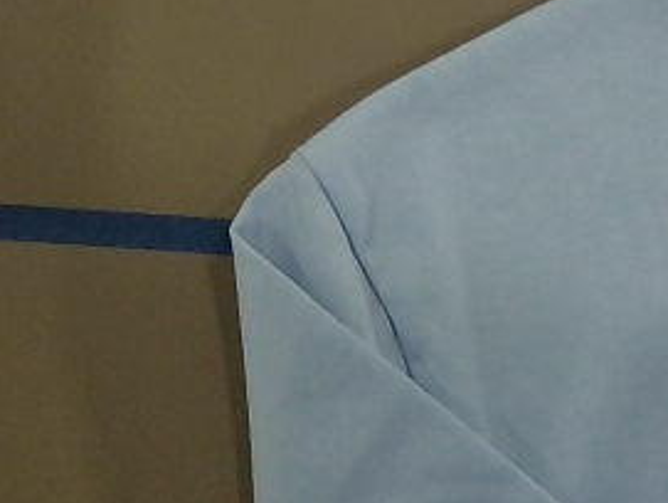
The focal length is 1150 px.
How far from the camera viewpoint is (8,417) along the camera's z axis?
317mm

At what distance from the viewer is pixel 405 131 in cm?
32.3

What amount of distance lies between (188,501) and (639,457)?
123 mm

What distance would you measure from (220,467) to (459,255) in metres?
0.087

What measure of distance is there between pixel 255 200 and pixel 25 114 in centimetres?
7.0

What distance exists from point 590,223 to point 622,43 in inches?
2.05

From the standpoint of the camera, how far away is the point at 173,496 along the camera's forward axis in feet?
1.037

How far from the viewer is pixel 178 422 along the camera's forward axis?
318 millimetres

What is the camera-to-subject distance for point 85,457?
31.6 centimetres

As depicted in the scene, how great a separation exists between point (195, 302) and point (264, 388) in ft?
0.102

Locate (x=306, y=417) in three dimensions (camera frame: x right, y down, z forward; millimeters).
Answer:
(-7, 44, 311)

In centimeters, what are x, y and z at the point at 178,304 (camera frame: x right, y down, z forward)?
(-4.3, 1.4, 32.1)

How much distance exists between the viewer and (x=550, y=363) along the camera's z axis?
320 mm

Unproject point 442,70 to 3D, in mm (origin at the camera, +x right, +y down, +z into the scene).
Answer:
(31, -52, 326)

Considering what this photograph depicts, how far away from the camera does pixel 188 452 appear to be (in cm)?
31.7

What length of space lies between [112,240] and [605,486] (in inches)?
5.95

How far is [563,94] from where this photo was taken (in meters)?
0.323

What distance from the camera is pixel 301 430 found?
0.310 metres
